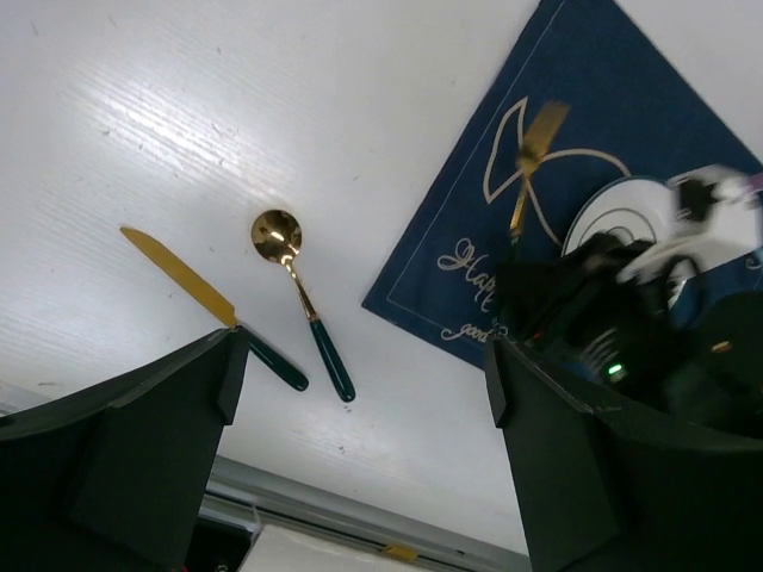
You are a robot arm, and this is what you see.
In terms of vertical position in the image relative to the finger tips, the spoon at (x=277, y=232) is further up.
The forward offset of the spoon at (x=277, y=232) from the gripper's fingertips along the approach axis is 8 inches.
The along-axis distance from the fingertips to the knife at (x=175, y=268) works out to 6 inches.
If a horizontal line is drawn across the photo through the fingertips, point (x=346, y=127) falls above it.
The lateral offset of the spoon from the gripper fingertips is 3 inches left.
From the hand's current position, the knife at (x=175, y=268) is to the left.
